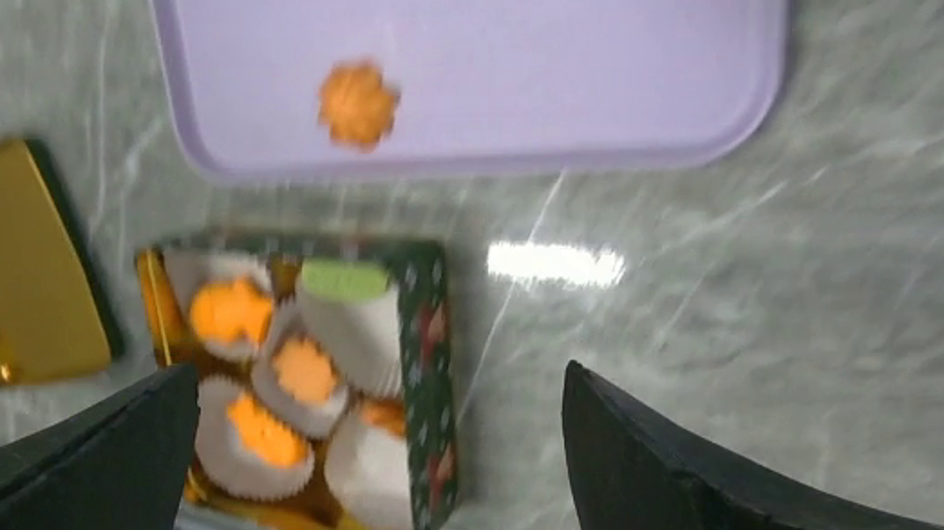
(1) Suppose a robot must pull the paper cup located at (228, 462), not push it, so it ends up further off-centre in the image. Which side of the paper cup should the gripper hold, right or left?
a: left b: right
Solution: a: left
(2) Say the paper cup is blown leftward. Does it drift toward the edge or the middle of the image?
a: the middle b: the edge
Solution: b: the edge
